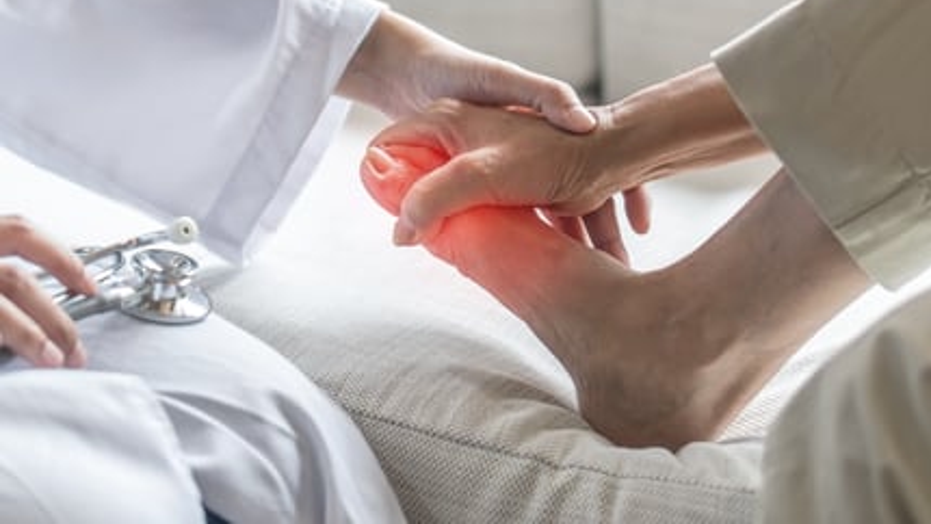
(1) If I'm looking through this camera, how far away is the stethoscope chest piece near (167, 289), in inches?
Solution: 51.9
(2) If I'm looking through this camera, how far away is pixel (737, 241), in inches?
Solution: 52.6
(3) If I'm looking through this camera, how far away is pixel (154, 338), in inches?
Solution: 50.5
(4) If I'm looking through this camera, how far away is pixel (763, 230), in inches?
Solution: 52.1
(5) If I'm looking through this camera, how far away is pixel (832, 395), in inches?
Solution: 42.4
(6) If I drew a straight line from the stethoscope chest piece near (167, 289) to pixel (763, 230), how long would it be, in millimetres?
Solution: 325
